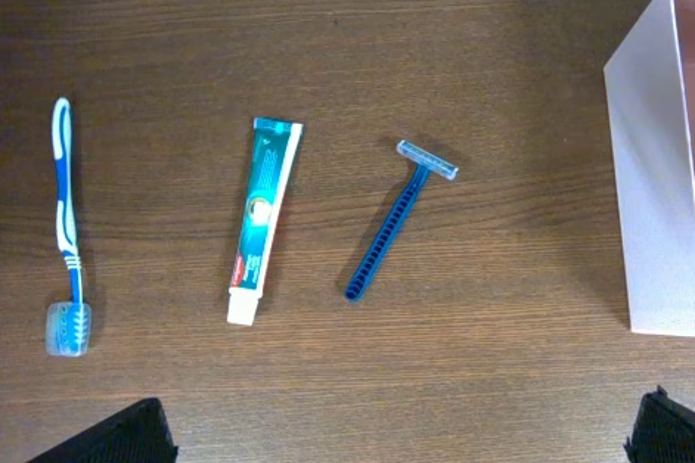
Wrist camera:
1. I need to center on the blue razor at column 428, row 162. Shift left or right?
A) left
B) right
B
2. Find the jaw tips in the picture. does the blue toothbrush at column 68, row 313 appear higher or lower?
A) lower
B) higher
B
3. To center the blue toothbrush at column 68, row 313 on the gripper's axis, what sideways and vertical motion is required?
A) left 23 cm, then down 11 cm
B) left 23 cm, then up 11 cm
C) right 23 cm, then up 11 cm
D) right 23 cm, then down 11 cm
A
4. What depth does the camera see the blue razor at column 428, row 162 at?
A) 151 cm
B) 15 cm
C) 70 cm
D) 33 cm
D
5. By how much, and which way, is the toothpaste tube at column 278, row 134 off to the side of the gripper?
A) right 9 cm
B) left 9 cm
B
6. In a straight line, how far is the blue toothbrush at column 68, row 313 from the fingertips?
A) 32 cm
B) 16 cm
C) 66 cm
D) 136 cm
A
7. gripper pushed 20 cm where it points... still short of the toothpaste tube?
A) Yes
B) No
A
